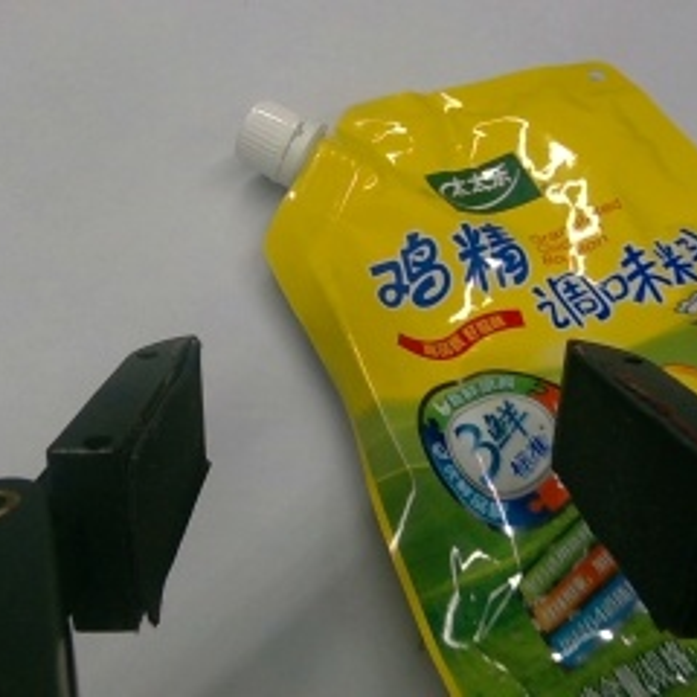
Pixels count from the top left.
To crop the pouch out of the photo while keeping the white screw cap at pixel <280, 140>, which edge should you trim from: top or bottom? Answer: bottom
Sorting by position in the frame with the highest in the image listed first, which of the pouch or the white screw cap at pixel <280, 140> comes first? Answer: the white screw cap
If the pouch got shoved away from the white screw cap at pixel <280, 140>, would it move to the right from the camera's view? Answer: yes
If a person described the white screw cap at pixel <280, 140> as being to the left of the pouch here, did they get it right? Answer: yes
